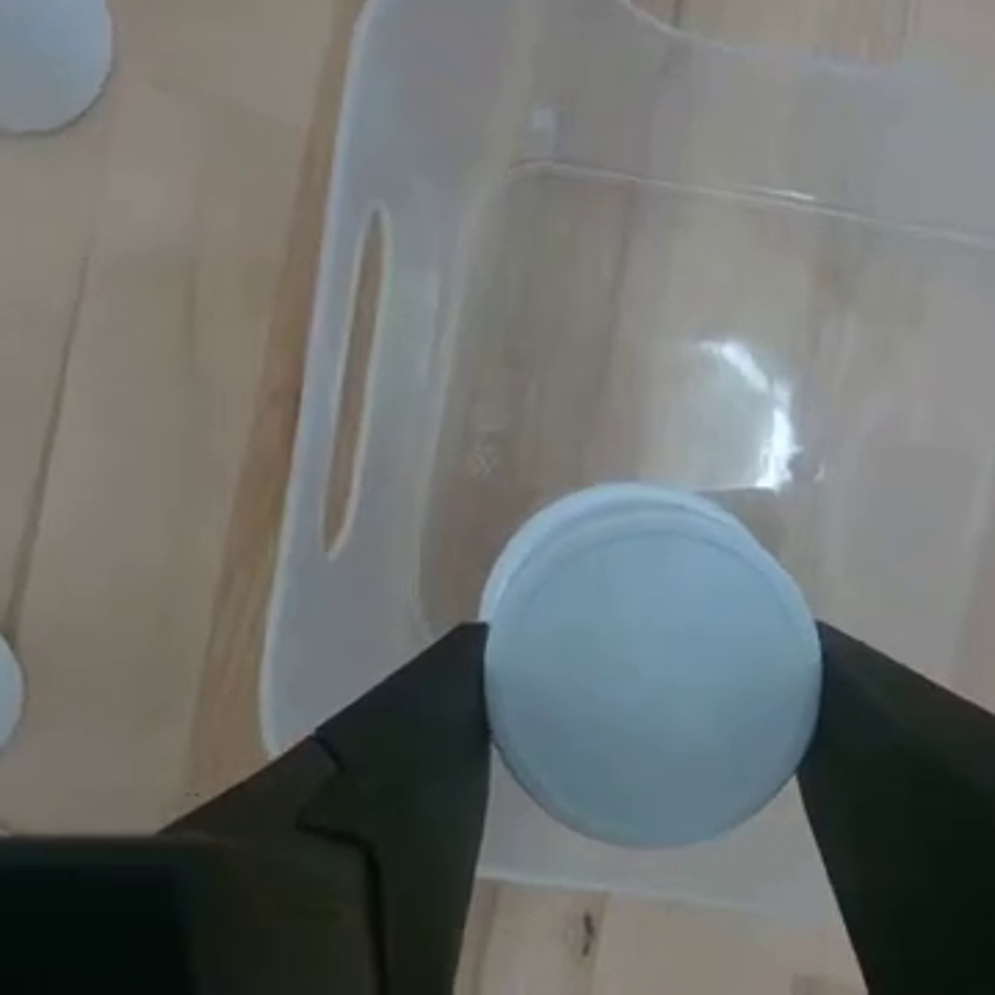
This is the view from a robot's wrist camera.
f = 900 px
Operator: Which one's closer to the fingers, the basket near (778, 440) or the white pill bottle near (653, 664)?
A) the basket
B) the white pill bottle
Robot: B)
